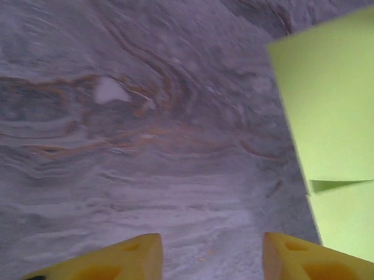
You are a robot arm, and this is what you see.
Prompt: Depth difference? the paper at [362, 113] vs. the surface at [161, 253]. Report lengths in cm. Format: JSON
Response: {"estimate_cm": 6.0}

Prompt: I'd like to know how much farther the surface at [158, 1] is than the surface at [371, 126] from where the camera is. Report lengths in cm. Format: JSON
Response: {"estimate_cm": 6.6}

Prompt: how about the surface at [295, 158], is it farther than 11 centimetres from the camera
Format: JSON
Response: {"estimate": true}

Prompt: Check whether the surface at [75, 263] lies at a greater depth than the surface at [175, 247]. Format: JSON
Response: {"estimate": false}

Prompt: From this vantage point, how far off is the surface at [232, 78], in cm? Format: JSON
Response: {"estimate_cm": 23.6}

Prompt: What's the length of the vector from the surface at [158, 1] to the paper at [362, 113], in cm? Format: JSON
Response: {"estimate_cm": 16.7}

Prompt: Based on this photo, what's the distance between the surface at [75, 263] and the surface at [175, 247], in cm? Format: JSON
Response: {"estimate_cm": 12.1}

